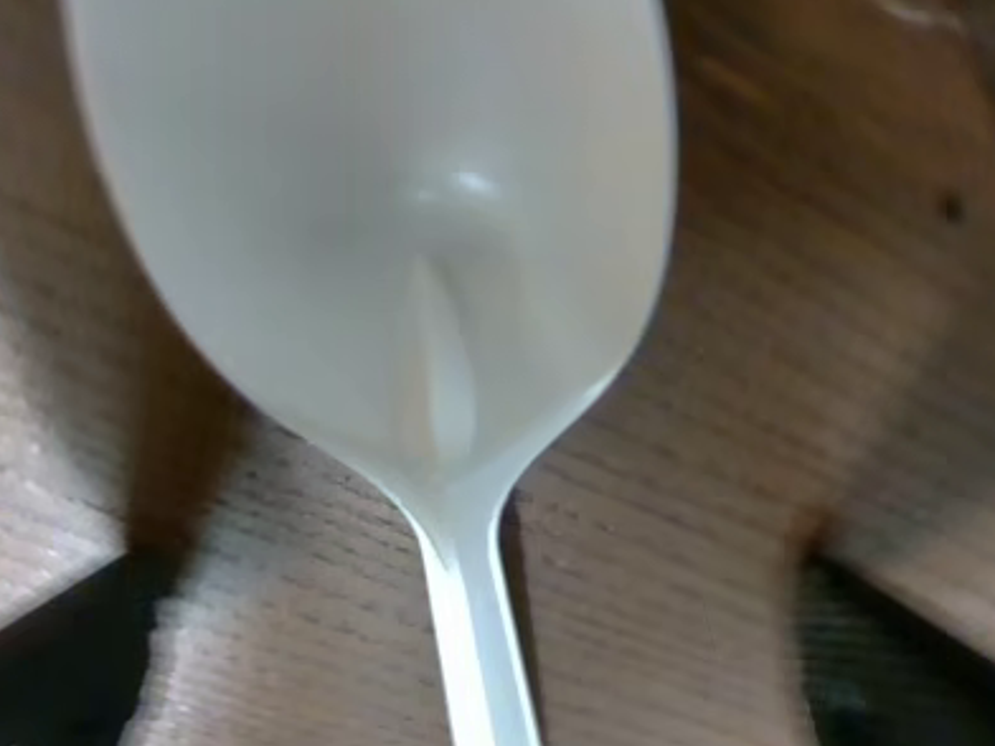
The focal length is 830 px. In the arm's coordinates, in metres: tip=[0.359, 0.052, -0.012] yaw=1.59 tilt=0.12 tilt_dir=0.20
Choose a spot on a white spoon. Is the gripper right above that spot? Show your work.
White spoon: pixel (366, 16)
Going straight down, the gripper lands at: (459, 597)
Offset right in the image ≈ -0.007 m
Offset up in the image ≈ 0.065 m
Image right, in the arm's axes = (cos(yaw), sin(yaw)) = (cos(1.59), sin(1.59)) = (-0.019, 1.000)
Image up, in the arm's axes = (-sin(yaw), cos(yaw)) = (-1.000, -0.019)
Move = offset right · image right + offset up · image up = -0.007 · (-0.019, 1.000) + 0.065 · (-1.000, -0.019) = (-0.065, -0.008) m
Target = tip + move = (0.359, 0.052) + (-0.065, -0.008) = (0.294, 0.044) m
Distance to move = √((-0.065)² + (-0.008)²) = 0.065 m
Lined up (within 0.02 m)? 0.065 ≥ 0.02, so no
